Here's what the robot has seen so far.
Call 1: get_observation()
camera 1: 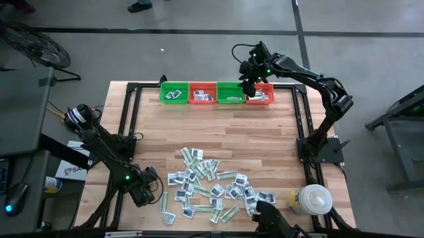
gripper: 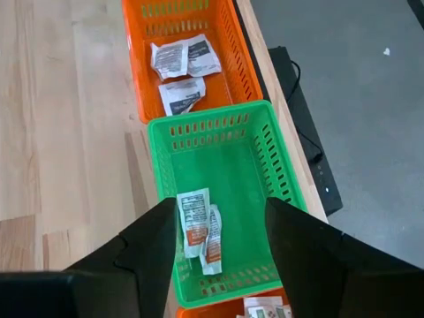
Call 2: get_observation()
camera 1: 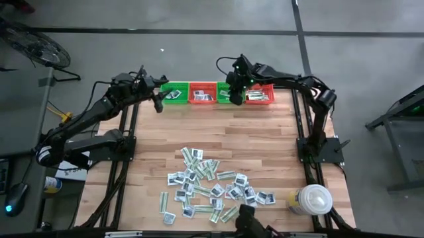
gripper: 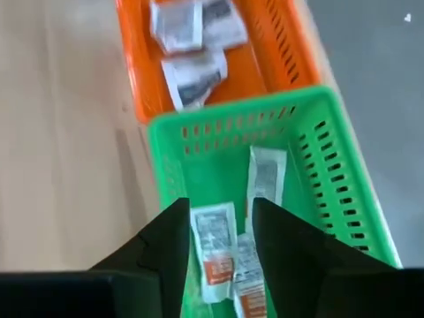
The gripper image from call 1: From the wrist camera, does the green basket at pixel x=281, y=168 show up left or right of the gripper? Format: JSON {"answer": "right"}
